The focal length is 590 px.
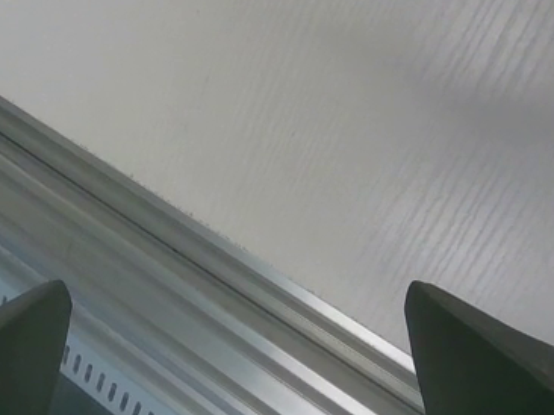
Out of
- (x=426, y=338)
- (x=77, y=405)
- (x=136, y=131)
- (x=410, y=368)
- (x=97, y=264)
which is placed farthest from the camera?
(x=77, y=405)

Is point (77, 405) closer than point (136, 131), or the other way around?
point (136, 131)

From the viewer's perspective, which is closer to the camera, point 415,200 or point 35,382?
point 35,382

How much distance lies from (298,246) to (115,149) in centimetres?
12.5

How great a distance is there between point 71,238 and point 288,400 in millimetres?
172

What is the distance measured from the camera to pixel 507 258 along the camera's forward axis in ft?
0.859

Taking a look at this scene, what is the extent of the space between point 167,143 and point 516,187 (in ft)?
0.587

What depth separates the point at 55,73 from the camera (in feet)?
1.150

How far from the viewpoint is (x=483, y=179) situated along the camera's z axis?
0.259 metres

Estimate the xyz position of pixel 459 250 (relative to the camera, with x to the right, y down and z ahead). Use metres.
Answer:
(0.082, 0.020, 0.270)

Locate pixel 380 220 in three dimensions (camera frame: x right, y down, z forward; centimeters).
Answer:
(4.9, 0.6, 28.3)

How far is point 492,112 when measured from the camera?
25.1 centimetres

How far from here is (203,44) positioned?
0.302 metres

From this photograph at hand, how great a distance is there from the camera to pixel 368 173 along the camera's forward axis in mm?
280

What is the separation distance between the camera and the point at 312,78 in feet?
0.924

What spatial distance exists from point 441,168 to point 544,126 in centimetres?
4.4

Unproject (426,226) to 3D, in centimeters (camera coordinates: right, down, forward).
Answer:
(6.8, 0.9, 27.4)

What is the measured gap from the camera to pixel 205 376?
1.165ft

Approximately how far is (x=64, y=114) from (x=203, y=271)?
0.129 m

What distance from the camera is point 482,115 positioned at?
0.253 meters

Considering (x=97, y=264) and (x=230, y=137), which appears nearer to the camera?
(x=230, y=137)

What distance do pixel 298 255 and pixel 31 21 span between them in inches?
8.40

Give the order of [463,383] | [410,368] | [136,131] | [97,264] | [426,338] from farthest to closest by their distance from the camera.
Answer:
[97,264] > [136,131] > [410,368] > [426,338] > [463,383]
